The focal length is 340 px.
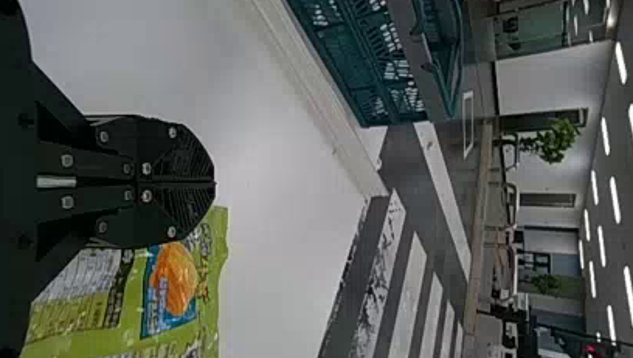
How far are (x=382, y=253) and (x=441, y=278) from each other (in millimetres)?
2047

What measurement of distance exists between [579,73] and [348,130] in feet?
35.399

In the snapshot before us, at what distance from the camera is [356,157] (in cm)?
55.1

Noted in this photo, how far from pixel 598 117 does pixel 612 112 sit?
1.030 meters

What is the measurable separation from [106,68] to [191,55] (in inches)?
3.28

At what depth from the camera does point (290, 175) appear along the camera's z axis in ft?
1.454

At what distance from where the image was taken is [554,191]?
1113.9 centimetres

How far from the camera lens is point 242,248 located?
0.370 m

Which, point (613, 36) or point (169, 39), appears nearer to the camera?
point (169, 39)

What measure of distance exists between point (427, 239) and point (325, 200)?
349.1 centimetres

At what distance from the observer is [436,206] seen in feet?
13.405

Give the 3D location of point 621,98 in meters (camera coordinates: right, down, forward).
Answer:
(6.761, -1.791, 7.376)

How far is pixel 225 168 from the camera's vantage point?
352mm

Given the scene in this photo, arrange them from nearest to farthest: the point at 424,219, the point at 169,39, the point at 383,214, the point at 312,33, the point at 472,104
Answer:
1. the point at 169,39
2. the point at 312,33
3. the point at 383,214
4. the point at 424,219
5. the point at 472,104

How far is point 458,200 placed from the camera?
17.155ft

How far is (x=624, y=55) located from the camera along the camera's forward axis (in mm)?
7189

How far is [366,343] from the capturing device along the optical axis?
2.404 meters

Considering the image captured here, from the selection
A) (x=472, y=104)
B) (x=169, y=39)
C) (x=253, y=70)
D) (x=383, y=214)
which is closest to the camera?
(x=169, y=39)

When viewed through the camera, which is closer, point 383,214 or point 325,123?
point 325,123

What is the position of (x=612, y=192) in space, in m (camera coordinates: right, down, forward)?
(7.089, 0.337, 7.963)

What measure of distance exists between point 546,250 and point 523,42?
792.9 centimetres

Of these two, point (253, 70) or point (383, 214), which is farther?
point (383, 214)

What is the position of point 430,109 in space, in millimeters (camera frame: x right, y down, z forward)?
(179, -110, 527)
